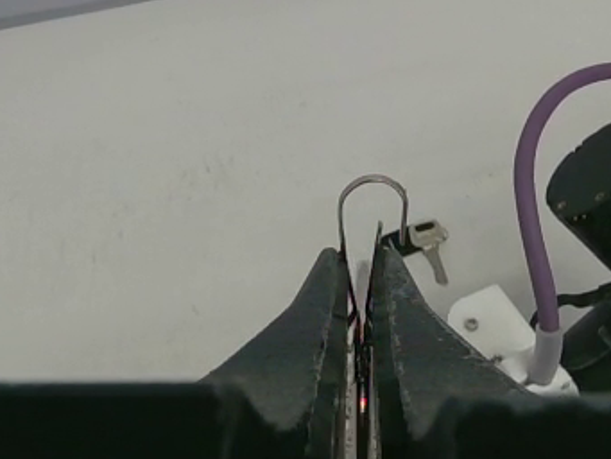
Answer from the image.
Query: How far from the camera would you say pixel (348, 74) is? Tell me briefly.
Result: The estimated depth of pixel (348, 74) from the camera is 620mm.
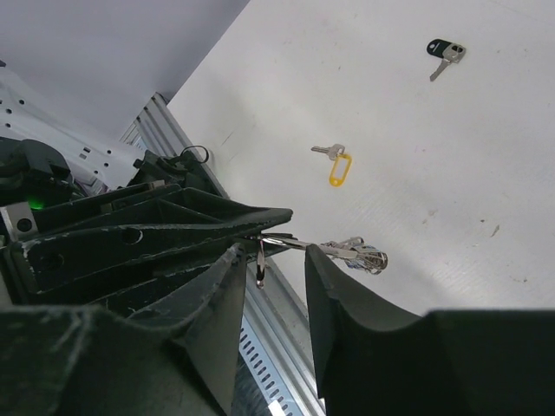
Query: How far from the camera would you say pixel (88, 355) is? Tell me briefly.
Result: The estimated depth of pixel (88, 355) from the camera is 32mm.
